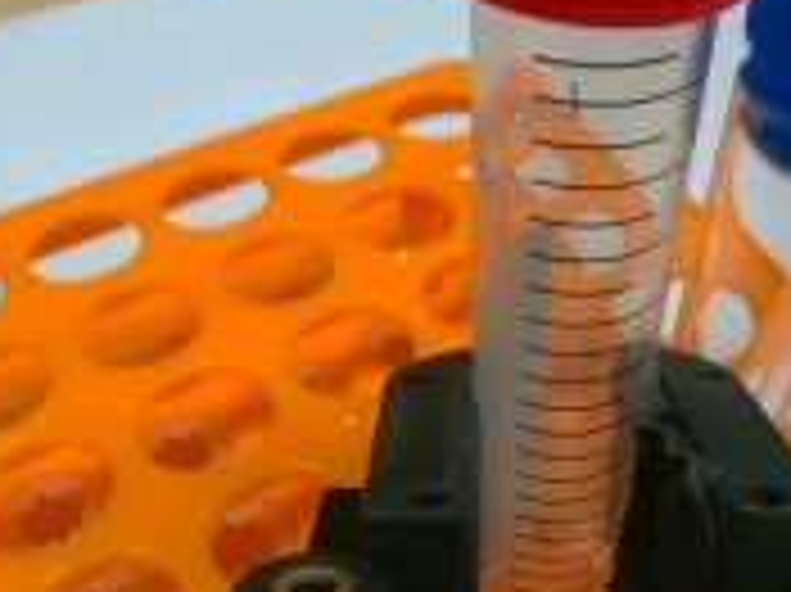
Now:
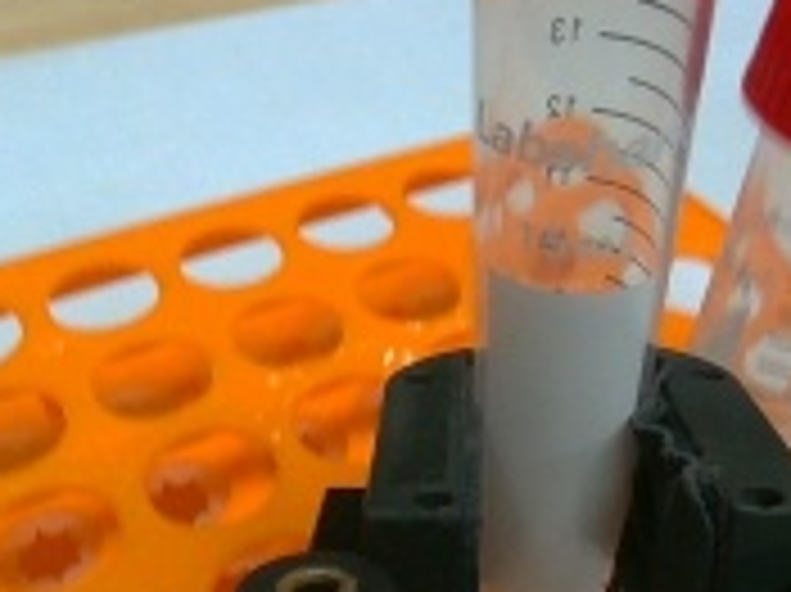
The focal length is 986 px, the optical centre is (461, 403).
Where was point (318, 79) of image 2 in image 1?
[237, 41]
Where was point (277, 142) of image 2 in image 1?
[191, 113]
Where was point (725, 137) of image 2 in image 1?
hidden
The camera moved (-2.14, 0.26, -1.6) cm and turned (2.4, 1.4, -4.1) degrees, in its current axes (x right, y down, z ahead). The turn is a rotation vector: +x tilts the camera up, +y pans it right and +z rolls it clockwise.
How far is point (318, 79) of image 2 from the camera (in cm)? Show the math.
Match in image 1: (237, 41)
Lens distortion: small
Corrected for the turn = (237, 41) rotated by (-2.4, -1.4, 4.1) degrees = (240, 70)
Parallax in x = 240 - 318 = -78 px
Pixels from centre = 240 - 461 = -221 px
Depth = (focal length * move right - pixels from centre * move ahead) / parallax = (986 * (-2.14) - (-221) * (-1.6)) / (-78) = (-2110.04 - 353.6) / (-78) = -2463.64 / (-78) = 31.6 cm
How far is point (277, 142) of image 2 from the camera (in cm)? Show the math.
Match in image 1: (191, 113)
Lens distortion: small
Corrected for the turn = (191, 113) rotated by (-2.4, -1.4, 4.1) degrees = (188, 136)
Parallax in x = 188 - 277 = -89 px
Pixels from centre = 188 - 461 = -273 px
Depth = (focal length * move right - pixels from centre * move ahead) / parallax = (986 * (-2.14) - (-273) * (-1.6)) / (-89) = (-2110.04 - 436.8) / (-89) = -2546.84 / (-89) = 28.6 cm
